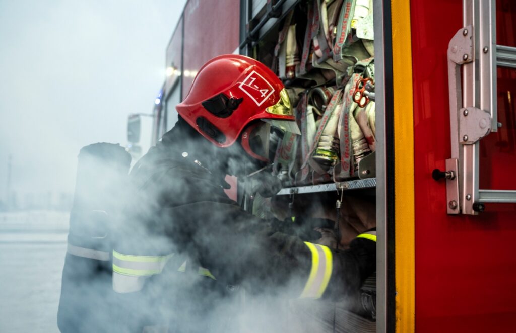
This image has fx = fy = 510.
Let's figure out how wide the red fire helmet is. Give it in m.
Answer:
0.26 meters.
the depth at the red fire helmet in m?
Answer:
1.56 meters.
